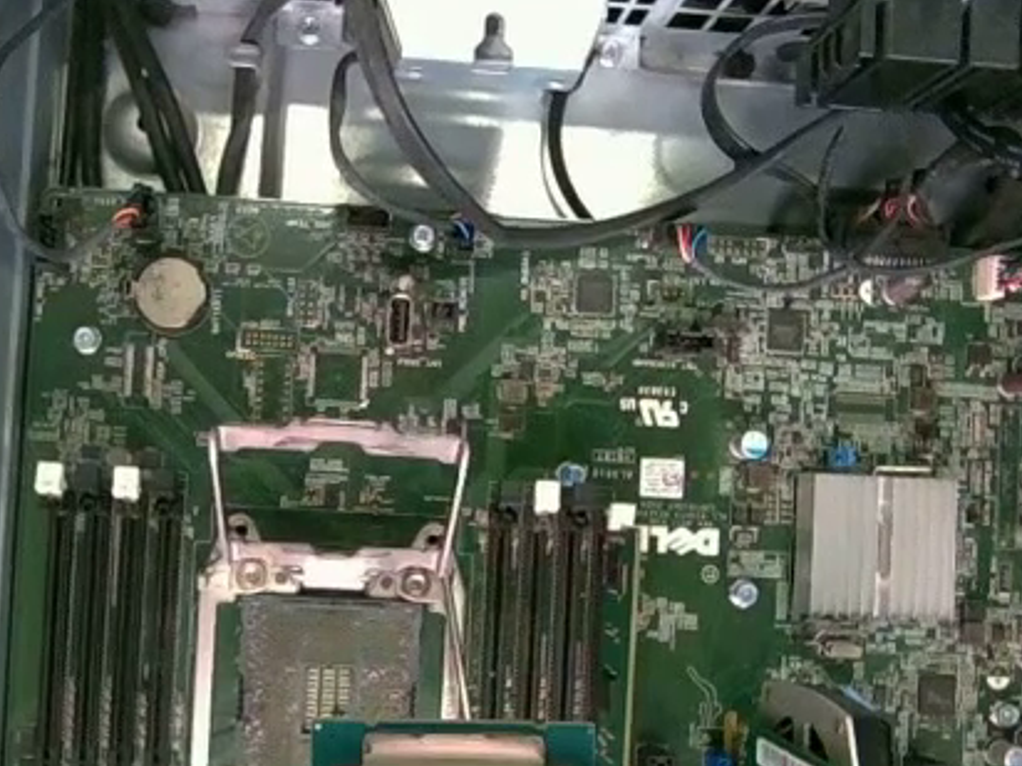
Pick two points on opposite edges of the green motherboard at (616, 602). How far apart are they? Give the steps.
True span ≈ 29.7 cm
Endpoints: (16, 573), (1020, 623)
Span in the image = sqrt((1020 - 16)^2 + (623 - 573)^2) = 1005 px
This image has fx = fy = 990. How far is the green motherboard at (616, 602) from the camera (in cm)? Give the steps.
Depth = focal length * true span / span in the image = 990 * 29.7 / 1005 = 29.3 cm
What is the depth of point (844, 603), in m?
0.28
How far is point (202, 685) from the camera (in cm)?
27.8
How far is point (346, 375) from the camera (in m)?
0.29
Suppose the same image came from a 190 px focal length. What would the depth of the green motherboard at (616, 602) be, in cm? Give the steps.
Depth = focal length * true span / span in the image = 190 * 29.7 / 1005 = 5.6 cm
